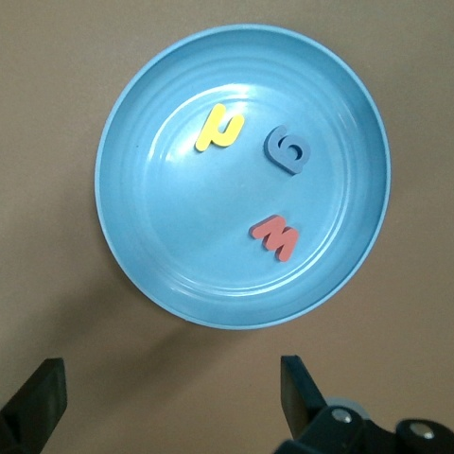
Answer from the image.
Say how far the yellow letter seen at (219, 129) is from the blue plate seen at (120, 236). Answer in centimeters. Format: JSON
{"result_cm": 9.7}
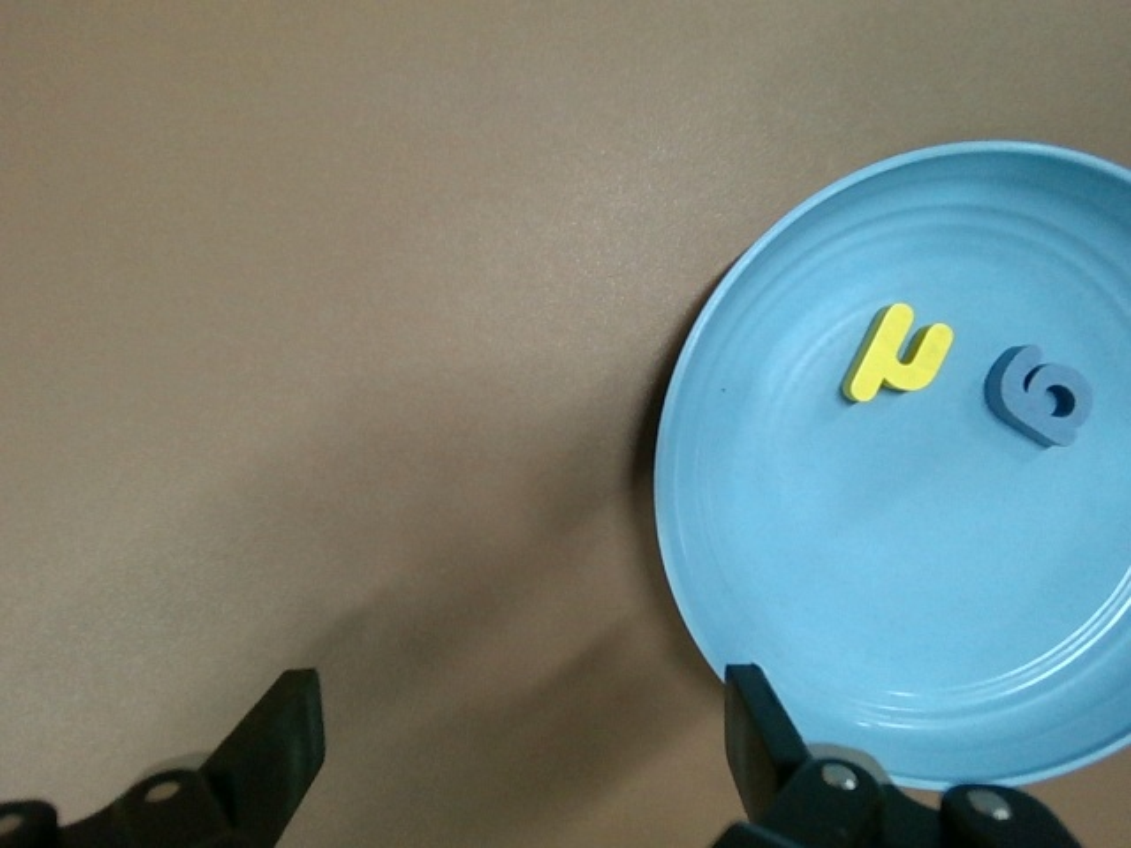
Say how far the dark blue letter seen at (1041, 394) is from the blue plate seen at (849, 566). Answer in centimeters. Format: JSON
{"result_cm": 8.2}
